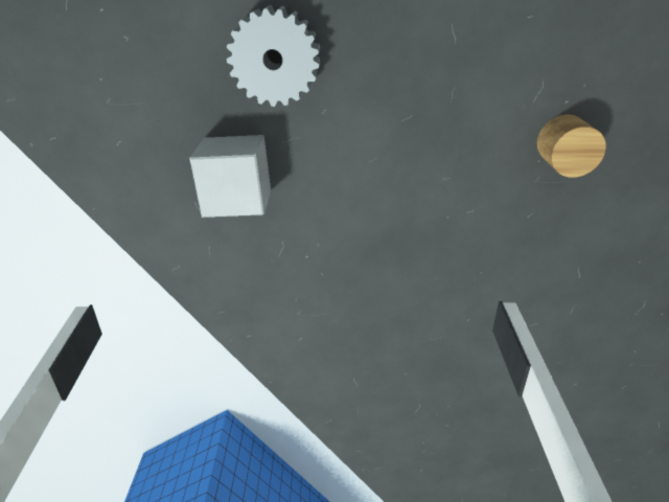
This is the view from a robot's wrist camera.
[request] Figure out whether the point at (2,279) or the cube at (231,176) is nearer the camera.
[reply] cube at (231,176)
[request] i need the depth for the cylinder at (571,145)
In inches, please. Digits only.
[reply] 12.9
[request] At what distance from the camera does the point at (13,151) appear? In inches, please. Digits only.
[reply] 40.3
